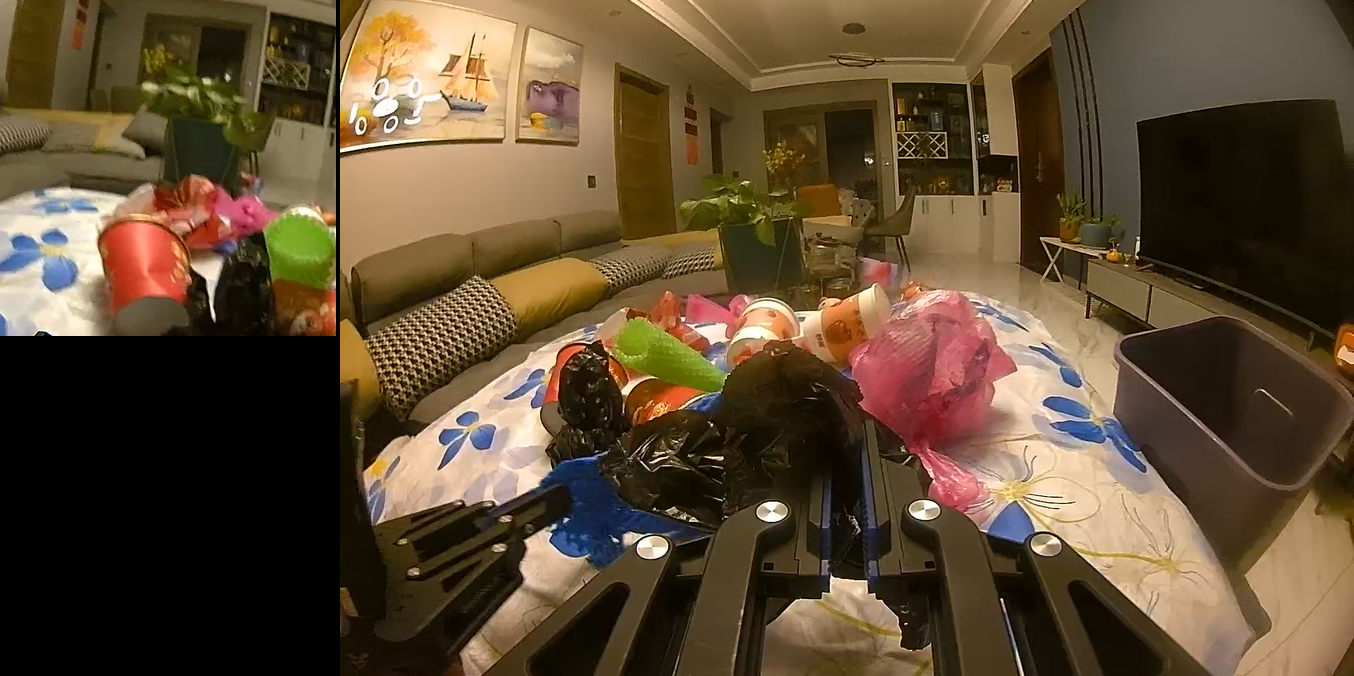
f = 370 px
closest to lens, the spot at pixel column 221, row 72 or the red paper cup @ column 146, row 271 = red paper cup @ column 146, row 271
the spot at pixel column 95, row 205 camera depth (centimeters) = 50
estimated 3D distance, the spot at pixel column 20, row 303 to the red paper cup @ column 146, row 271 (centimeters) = 10
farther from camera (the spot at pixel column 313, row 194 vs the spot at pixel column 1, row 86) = spot at pixel column 313, row 194
